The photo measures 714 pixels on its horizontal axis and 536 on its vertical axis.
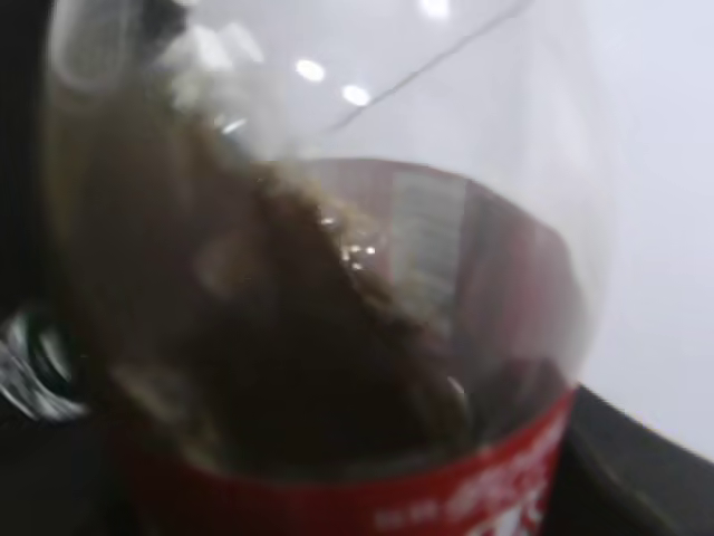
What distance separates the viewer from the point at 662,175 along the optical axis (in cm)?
30.7

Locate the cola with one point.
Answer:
(325, 336)

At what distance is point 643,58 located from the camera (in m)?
0.32
